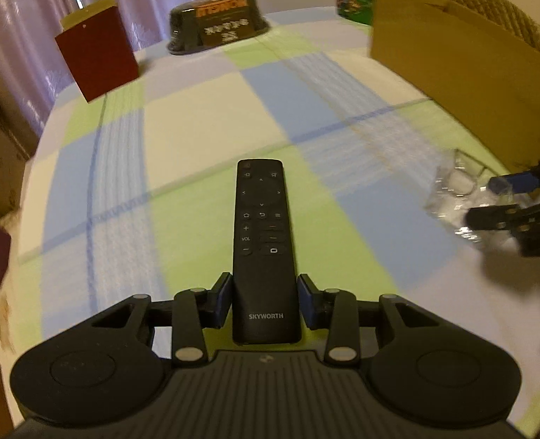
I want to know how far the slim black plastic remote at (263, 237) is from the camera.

16.9 cm

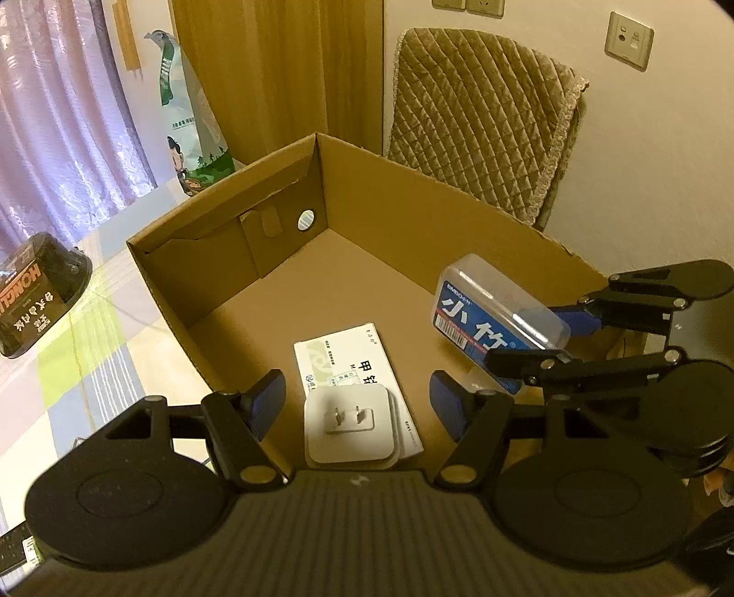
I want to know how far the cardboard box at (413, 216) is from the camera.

29.3 cm

